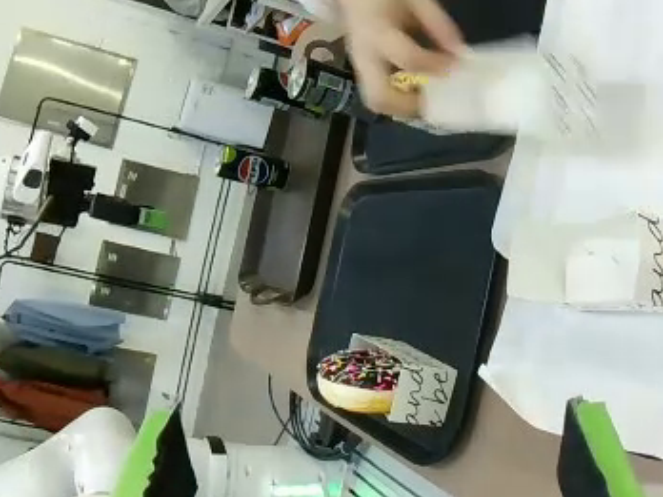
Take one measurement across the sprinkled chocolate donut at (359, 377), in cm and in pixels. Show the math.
Actual size ≈ 5.0 cm
Opposite edges: (358, 351), (358, 412)
Apparent size = 412 - 351 = 61 px
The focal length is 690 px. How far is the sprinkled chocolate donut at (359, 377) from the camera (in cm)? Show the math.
Distance from the camera = focal length · actual size / apparent size = 690 · 5.0 / 61 = 56.6 cm
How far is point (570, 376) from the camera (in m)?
0.418
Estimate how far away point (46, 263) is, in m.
3.823
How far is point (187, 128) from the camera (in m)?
3.932
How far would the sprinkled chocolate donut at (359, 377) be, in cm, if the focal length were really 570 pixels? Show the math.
Distance from the camera = focal length · actual size / apparent size = 570 · 5.0 / 61 = 46.7 cm
